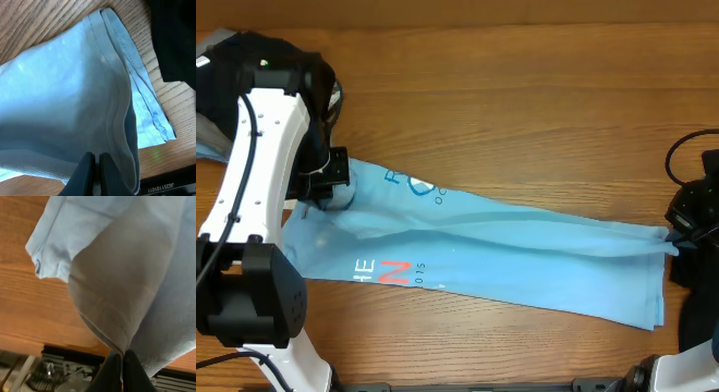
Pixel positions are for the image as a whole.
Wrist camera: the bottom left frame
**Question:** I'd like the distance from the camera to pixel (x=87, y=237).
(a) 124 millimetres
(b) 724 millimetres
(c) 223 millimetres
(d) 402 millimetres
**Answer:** (c) 223 millimetres

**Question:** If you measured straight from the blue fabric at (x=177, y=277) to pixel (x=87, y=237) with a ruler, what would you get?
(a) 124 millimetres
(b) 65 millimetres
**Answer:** (a) 124 millimetres

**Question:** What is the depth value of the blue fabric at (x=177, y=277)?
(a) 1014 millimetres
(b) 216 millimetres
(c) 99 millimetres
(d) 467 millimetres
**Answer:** (b) 216 millimetres

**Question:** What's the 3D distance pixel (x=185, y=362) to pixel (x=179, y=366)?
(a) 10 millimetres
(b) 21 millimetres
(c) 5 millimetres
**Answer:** (b) 21 millimetres

